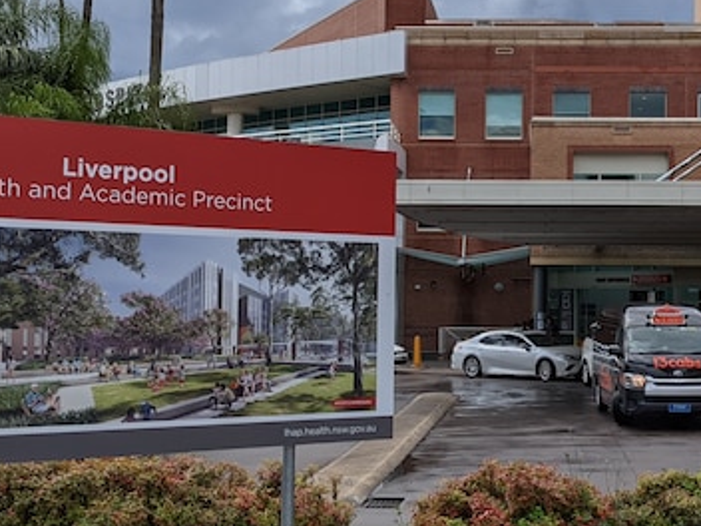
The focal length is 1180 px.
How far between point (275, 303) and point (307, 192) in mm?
610

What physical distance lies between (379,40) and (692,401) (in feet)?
105

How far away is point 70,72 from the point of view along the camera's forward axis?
70.7 ft

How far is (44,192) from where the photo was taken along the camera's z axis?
5643 mm

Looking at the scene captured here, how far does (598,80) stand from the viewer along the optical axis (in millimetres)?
46632

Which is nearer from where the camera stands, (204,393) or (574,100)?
(204,393)

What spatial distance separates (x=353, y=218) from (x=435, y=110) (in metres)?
42.4

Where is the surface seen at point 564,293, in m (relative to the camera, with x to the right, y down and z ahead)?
(8.23, 1.19, 44.70)

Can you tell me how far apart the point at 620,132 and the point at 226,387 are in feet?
125

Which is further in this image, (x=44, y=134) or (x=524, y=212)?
(x=524, y=212)

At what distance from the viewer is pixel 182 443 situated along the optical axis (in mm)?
5915

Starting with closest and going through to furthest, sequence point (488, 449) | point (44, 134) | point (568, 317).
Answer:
point (44, 134) < point (488, 449) < point (568, 317)

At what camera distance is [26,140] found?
18.4 feet

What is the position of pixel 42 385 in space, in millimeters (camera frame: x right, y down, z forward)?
(-1394, 559, 5670)

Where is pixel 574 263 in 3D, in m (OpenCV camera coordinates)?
(8.25, 0.04, 42.77)

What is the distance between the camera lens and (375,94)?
174 feet

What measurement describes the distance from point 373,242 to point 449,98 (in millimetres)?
42288

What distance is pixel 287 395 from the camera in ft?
20.4

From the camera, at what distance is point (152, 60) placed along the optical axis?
3199 cm

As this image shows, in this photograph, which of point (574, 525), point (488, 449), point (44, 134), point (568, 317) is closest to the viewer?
point (44, 134)

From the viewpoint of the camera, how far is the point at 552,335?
3314 centimetres

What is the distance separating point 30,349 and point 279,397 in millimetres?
1251
